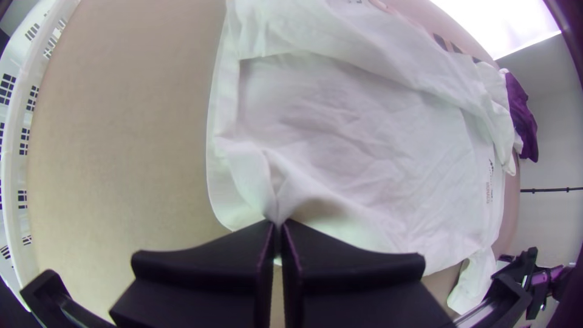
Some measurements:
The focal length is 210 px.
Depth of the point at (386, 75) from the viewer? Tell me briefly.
The z-distance from the camera to the point at (386, 75) is 19cm.
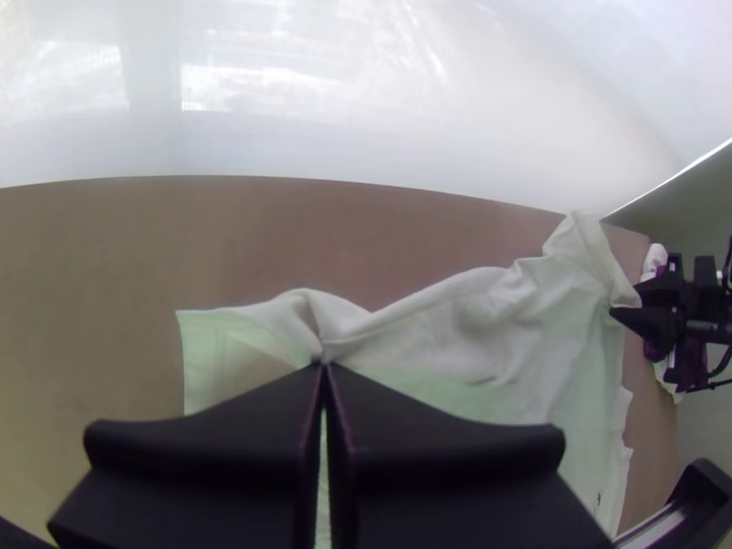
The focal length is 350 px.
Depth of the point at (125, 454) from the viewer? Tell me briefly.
The z-distance from the camera to the point at (125, 454) is 3cm.
